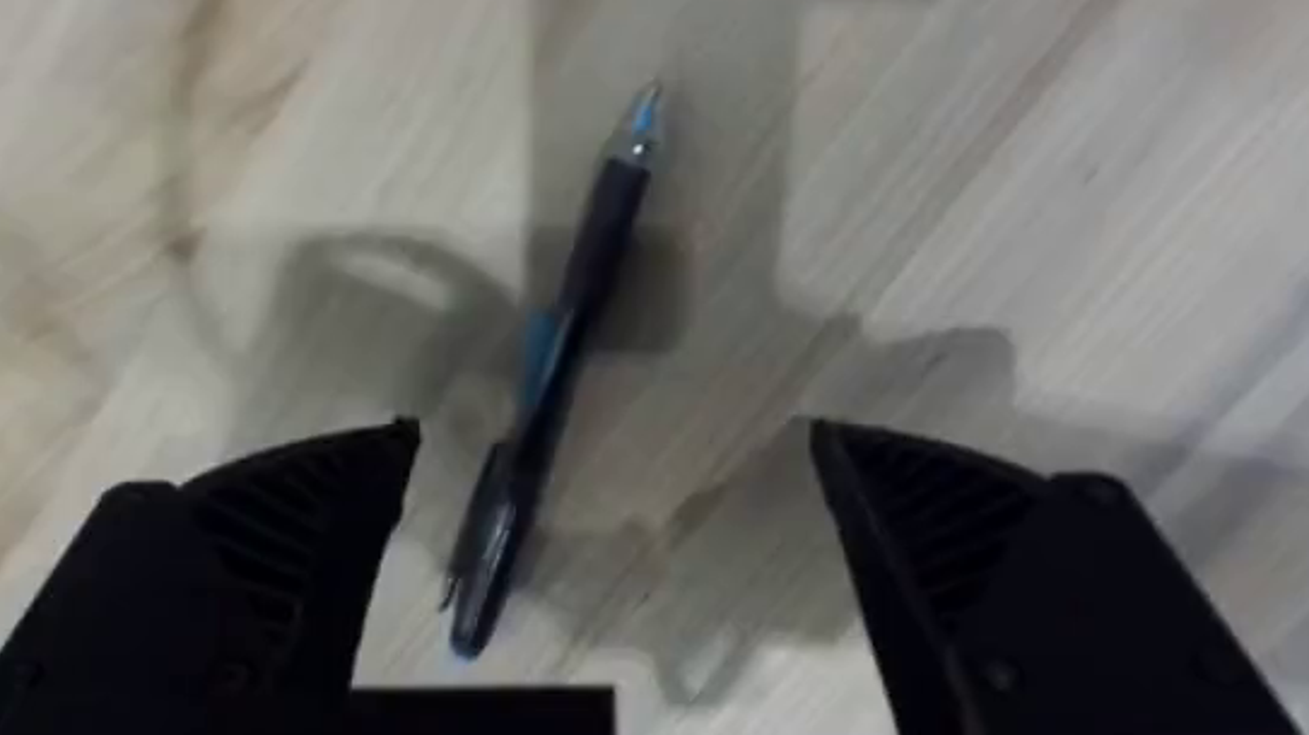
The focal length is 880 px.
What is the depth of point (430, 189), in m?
0.204
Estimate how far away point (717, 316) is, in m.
0.212
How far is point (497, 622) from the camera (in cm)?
23.2
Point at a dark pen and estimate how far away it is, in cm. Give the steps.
Location: (514, 471)
Edges: (452, 647), (651, 86)
Size in pixels = √((651 − 452)² + (647 − 86)²) = 595 px
Actual size ≈ 14.8 cm
Distance = focal length × actual size ÷ size in pixels = 880 × 14.8 ÷ 595 = 21.9 cm
